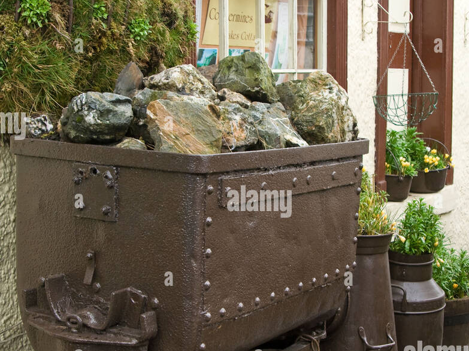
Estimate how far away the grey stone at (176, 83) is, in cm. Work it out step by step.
Opposite edges: (145, 79), (217, 95)
Actual size ≈ 25.2 cm
Size in pixels = √((217 − 145)² + (95 − 79)²) = 74 px
Focal length ≈ 830 px
Depth = focal length × actual size ÷ size in pixels = 830 × 25.2 ÷ 74 = 282.6 cm
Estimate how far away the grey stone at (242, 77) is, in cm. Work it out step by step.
Opposite edges: (213, 81), (275, 81)
Actual size ≈ 23.7 cm
Size in pixels = 275 − 213 = 62 px
Depth = focal length × actual size ÷ size in pixels = 830 × 23.7 ÷ 62 = 317.3 cm
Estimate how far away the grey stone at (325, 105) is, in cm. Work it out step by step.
Opposite edges: (323, 71), (323, 143)
Actual size ≈ 27.8 cm
Size in pixels = 143 − 71 = 72 px
Depth = focal length × actual size ÷ size in pixels = 830 × 27.8 ÷ 72 = 320.5 cm
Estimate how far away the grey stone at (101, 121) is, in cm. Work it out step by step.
Opposite edges: (60, 117), (133, 117)
Actual size ≈ 22.5 cm
Size in pixels = 133 − 60 = 73 px
Depth = focal length × actual size ÷ size in pixels = 830 × 22.5 ÷ 73 = 255.8 cm
